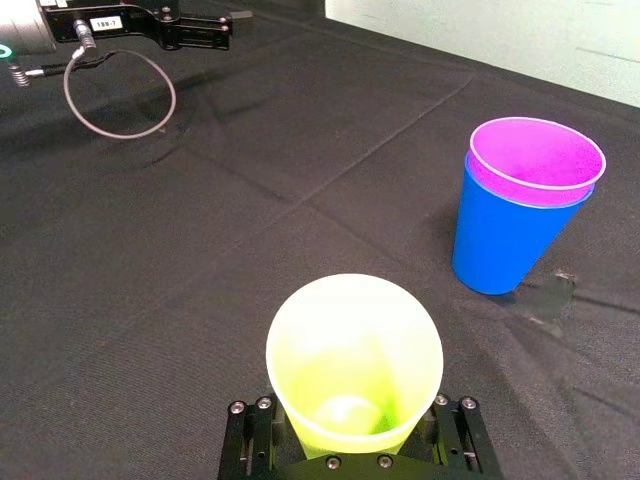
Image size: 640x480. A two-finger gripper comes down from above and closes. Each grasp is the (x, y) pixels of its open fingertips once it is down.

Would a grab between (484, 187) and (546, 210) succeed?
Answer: No

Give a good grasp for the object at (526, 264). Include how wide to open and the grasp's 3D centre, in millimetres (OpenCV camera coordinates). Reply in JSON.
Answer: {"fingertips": [[442, 171], [600, 220]], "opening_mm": 85, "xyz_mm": [107, -29, 217]}

